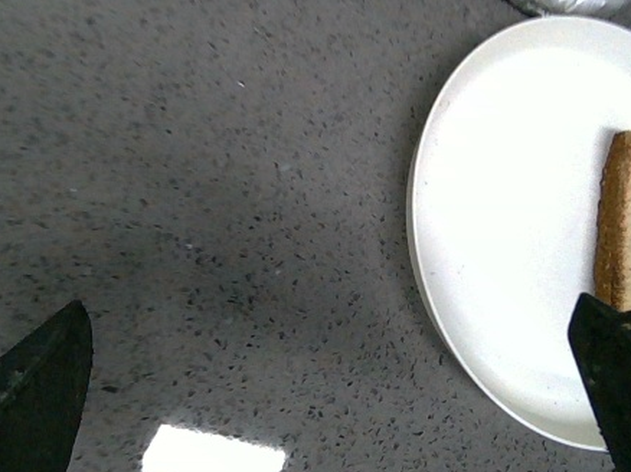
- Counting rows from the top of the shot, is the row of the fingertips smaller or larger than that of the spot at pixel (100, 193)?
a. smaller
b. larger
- b.
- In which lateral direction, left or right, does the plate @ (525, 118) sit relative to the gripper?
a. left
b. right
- b.
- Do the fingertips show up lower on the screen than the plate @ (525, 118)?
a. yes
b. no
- a.
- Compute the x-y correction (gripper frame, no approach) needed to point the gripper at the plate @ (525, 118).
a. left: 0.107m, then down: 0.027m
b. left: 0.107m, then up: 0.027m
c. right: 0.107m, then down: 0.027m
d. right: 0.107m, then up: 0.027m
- c.
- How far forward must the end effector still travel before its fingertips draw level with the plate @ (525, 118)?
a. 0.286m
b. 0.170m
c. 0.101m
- b.
